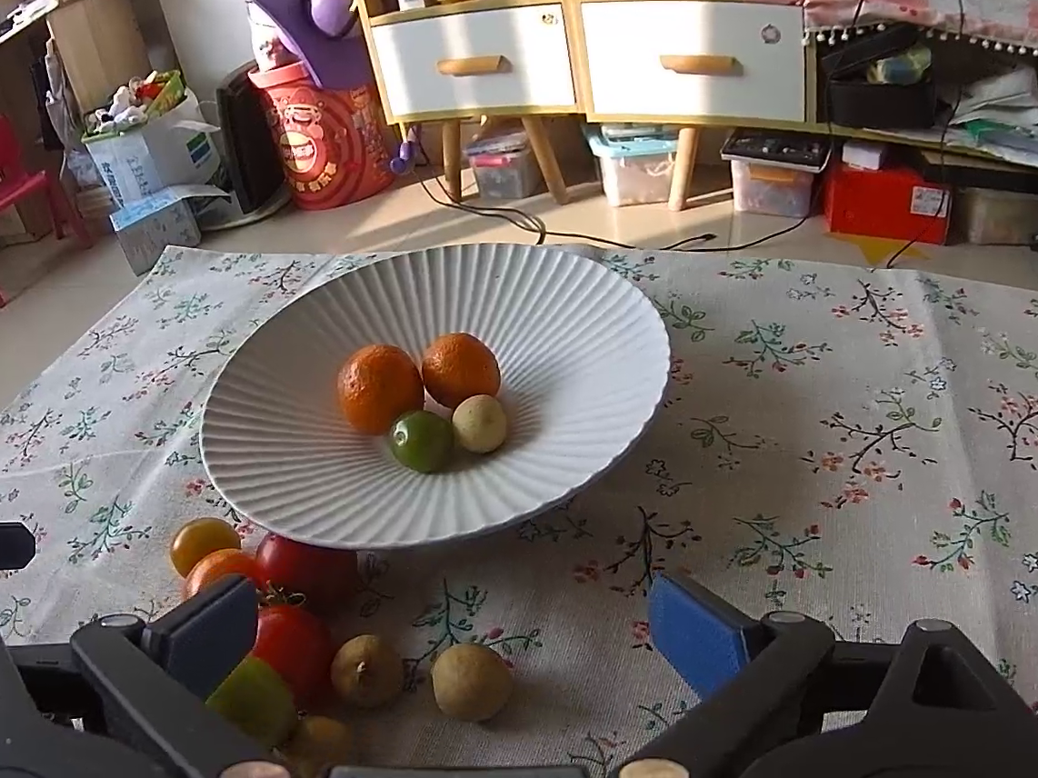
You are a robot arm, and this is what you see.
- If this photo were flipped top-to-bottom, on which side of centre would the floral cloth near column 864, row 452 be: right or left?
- right
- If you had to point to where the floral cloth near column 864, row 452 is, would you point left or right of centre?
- right
